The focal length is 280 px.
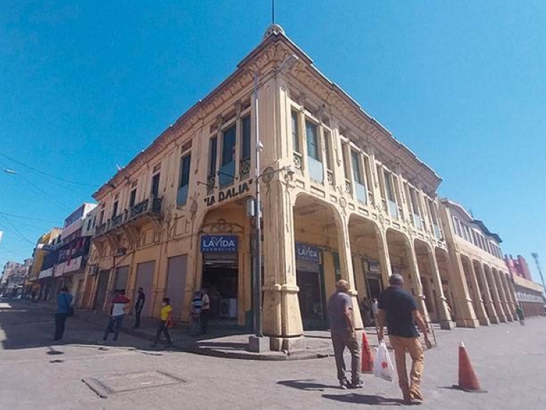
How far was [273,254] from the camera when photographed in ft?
30.9

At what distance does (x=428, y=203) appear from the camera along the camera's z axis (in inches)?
919

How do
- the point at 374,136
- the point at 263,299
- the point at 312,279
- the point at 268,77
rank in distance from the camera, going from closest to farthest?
the point at 263,299
the point at 268,77
the point at 312,279
the point at 374,136

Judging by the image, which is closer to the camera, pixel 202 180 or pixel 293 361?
pixel 293 361

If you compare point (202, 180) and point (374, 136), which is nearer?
point (202, 180)

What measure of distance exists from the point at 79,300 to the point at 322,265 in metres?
23.0

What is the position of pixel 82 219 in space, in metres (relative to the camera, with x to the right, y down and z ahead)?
(-21.49, 1.63, 29.38)

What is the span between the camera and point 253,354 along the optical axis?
7546mm

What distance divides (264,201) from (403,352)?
6.53 m

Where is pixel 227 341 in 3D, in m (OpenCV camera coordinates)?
(-1.47, 4.29, 8.73)

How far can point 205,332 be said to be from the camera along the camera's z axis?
10.6m

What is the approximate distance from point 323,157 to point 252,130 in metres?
3.58

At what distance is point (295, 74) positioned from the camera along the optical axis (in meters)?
12.7

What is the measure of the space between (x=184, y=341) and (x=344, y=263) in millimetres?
6882

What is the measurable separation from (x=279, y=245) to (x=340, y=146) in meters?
7.46

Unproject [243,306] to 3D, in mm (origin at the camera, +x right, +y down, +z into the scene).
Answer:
(-1380, 4446, 12328)

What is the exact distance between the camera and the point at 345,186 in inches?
554

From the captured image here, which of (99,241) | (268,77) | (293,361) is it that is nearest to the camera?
(293,361)

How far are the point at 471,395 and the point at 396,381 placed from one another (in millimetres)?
1201

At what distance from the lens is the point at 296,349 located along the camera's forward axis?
8.24 m

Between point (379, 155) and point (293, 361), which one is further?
point (379, 155)

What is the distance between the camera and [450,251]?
22.8m

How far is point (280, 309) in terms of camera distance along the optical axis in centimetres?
880
